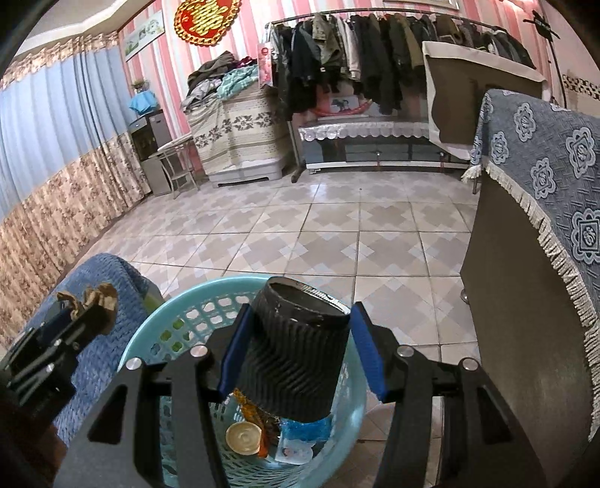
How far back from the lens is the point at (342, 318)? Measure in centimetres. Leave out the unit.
11.0

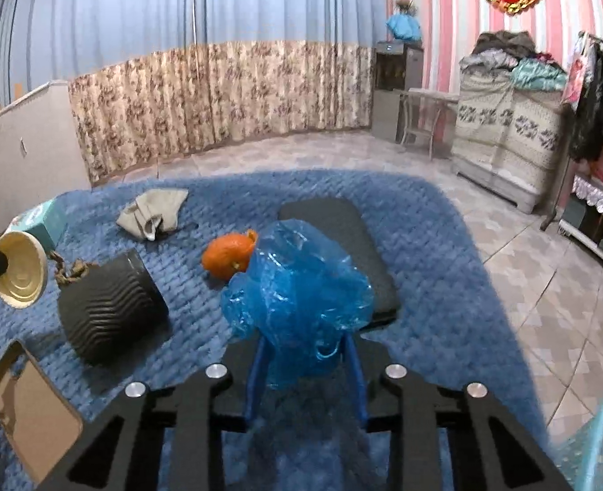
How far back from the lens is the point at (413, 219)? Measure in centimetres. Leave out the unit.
27.3

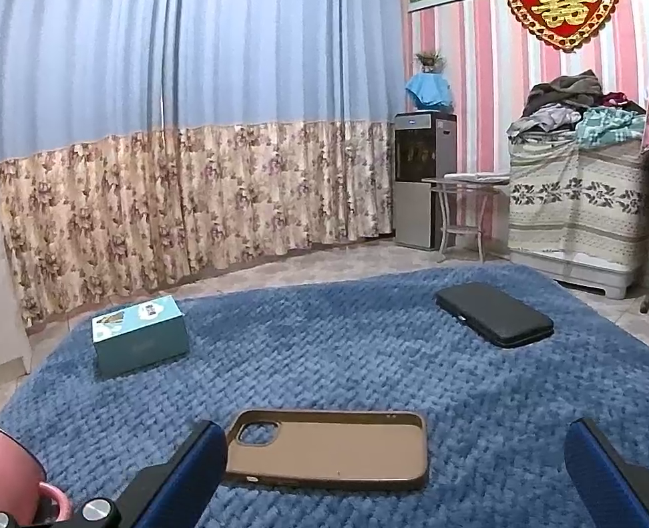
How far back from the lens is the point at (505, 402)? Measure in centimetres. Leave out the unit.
30.0

